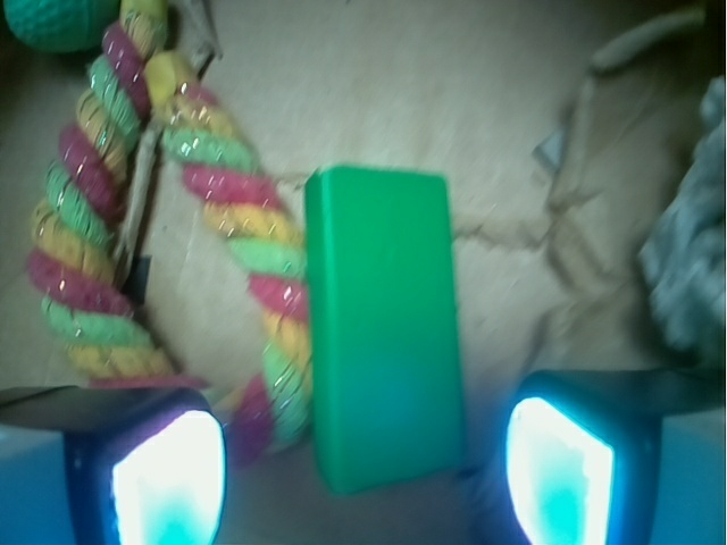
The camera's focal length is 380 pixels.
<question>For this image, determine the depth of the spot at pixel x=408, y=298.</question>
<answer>7.7 cm</answer>
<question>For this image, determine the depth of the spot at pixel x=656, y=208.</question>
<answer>8.0 cm</answer>
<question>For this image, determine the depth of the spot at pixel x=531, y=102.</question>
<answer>8.9 cm</answer>
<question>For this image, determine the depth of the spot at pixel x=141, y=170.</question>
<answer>9.8 cm</answer>
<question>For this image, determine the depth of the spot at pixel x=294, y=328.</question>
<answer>8.4 cm</answer>
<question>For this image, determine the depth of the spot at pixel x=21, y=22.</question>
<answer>8.7 cm</answer>
